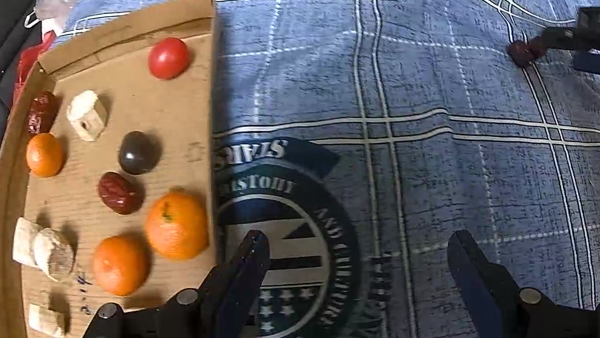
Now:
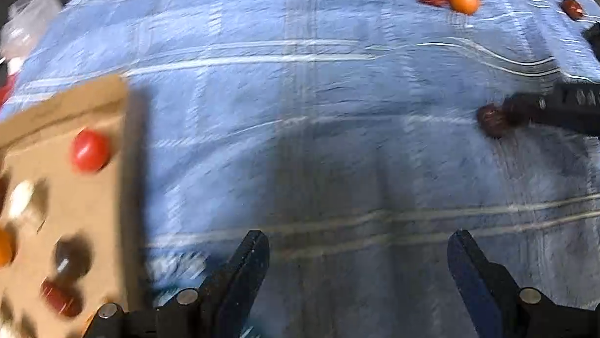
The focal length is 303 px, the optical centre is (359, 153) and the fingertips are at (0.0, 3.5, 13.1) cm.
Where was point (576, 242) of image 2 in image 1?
[599, 165]
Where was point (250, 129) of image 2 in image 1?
[327, 44]
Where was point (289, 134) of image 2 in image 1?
[360, 49]
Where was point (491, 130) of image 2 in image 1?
[522, 62]
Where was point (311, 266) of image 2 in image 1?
[382, 152]
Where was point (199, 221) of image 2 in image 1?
[281, 114]
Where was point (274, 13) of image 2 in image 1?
out of view
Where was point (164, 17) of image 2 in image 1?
out of view
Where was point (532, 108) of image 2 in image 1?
[559, 40]
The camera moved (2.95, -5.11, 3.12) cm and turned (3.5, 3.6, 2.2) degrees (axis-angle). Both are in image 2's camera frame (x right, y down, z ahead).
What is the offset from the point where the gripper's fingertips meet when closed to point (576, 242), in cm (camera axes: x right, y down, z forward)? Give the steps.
Match in image 1: (599, 165)
Lens distortion: too large to triangulate
Estimated depth ≈ 17.9 cm
Right of the camera ≈ 16.6 cm
Down from the camera ≈ 6.7 cm
Offset = (right, down, depth) − fingertips = (16.6, 6.7, 17.9) − (0.0, 3.5, 13.1) = (16.6, 3.2, 4.8) cm
Between the fingers? no
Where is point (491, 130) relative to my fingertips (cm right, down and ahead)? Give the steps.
Match in image 1: (522, 62)
Lens distortion: too large to triangulate
Estimated depth ≈ 20.8 cm
Right of the camera ≈ 9.8 cm
Down from the camera ≈ -1.7 cm
Offset = (right, down, depth) − fingertips = (9.8, -1.7, 20.8) − (0.0, 3.5, 13.1) = (9.8, -5.2, 7.7) cm
Between the fingers? no
